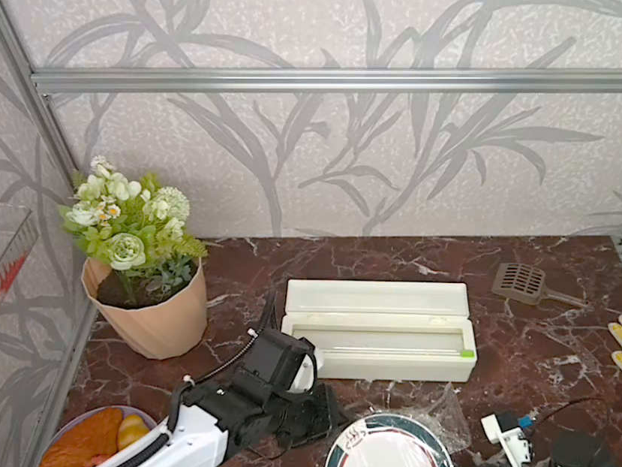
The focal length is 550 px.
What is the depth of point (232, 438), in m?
0.585
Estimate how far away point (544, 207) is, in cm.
122.3
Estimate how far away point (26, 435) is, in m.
0.982
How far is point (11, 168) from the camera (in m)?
0.946
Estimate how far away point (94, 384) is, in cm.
100.9
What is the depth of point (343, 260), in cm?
120.4
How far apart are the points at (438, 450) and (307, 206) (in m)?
0.636
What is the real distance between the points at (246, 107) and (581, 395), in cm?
80.6
